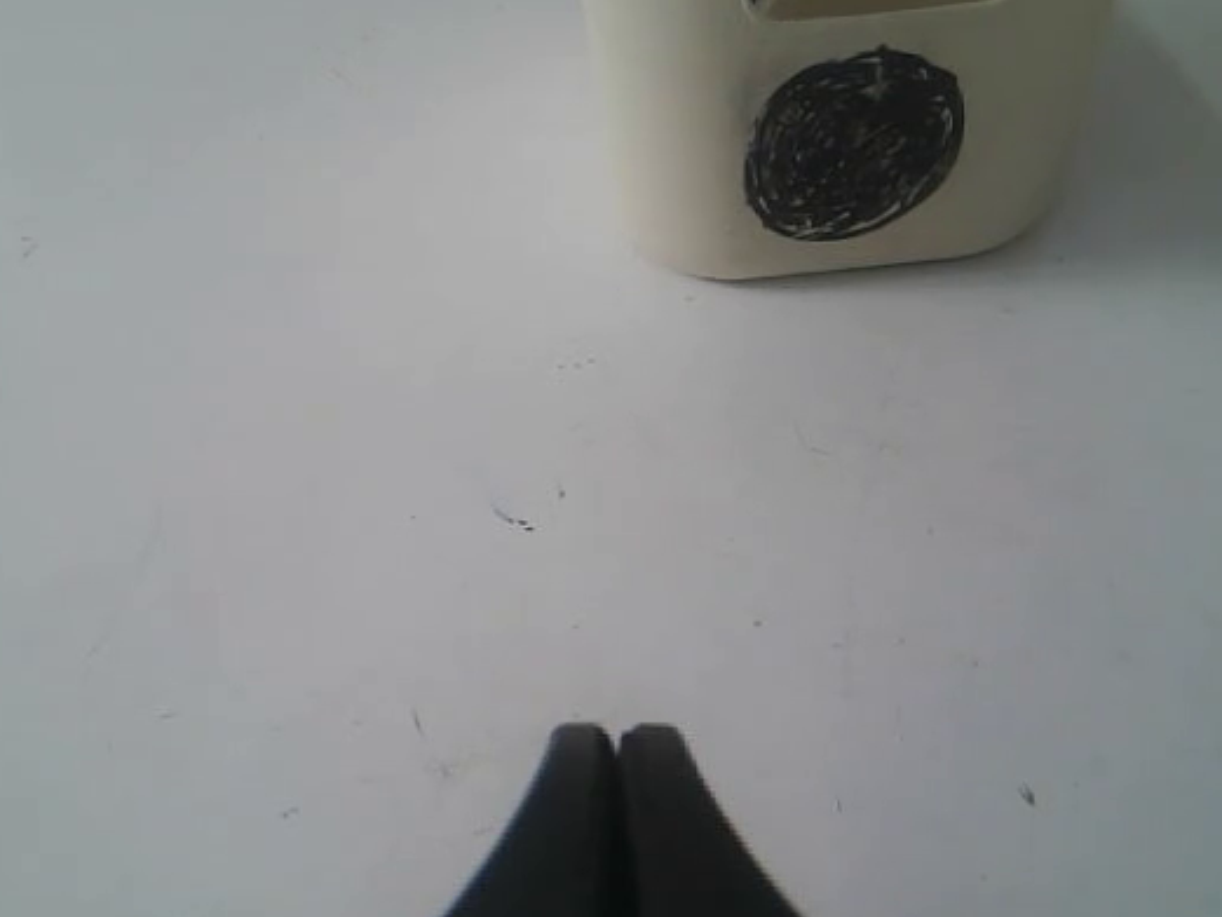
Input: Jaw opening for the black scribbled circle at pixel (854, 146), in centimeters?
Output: 6.4cm, roughly.
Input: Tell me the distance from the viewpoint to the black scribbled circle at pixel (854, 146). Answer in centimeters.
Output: Estimated at 35.2cm.
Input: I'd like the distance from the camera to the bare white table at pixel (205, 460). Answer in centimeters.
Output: Approximately 35.0cm.
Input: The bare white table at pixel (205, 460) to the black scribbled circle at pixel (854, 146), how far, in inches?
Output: Looks like 8.6in.
